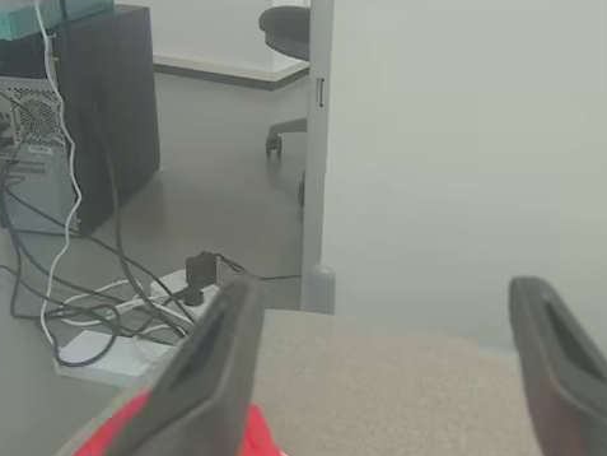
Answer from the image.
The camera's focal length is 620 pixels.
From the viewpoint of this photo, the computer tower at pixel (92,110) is 1.5 m away.
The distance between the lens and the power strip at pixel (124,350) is 1.1 m.
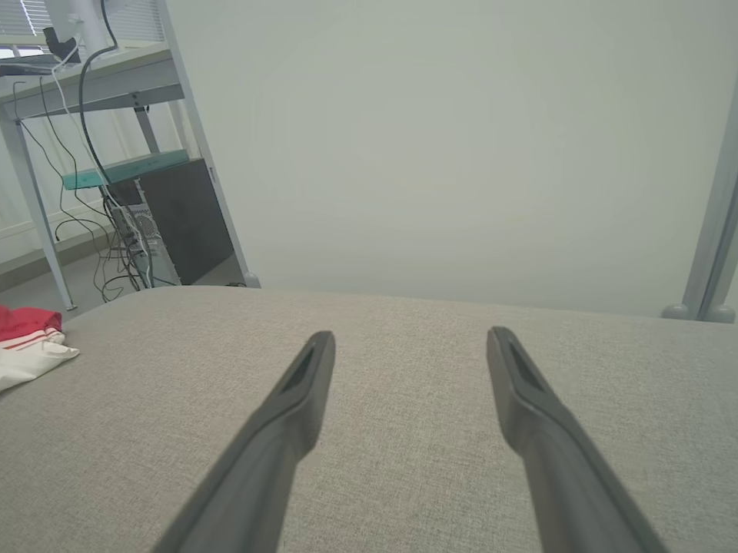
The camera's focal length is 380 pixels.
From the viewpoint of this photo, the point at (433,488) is 0.2 m away.
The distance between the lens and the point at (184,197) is 1.7 m.
